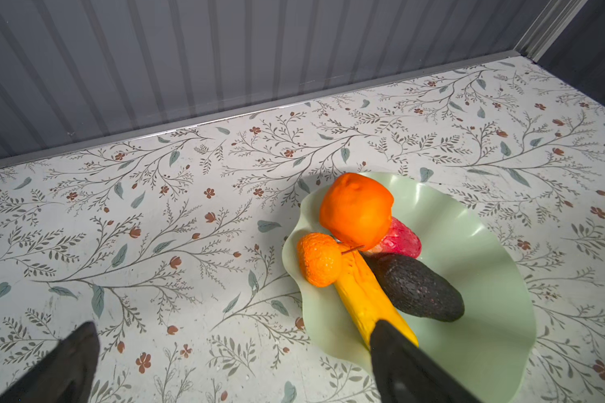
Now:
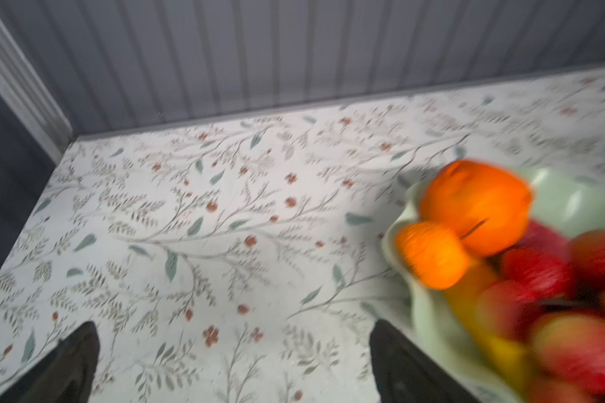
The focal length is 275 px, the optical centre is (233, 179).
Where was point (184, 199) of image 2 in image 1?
[105, 228]
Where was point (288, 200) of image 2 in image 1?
[208, 216]
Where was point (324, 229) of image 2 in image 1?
[240, 240]
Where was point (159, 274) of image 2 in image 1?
[86, 312]
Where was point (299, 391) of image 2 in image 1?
[225, 391]
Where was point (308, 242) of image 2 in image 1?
[227, 254]
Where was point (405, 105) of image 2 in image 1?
[304, 110]
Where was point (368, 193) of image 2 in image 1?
[276, 200]
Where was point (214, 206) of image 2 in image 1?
[137, 232]
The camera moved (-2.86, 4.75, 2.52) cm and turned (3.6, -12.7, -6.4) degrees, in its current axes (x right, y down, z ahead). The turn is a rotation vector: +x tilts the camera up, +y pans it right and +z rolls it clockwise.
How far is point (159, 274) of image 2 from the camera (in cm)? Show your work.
Same point in image 1: (86, 312)
Lens distortion: small, but non-square pixels can throw off triangulation
Estimated depth ≈ 32.2 cm
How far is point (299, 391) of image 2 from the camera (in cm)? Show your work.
Same point in image 1: (225, 391)
Lens distortion: small, but non-square pixels can throw off triangulation
Estimated depth ≈ 23.5 cm
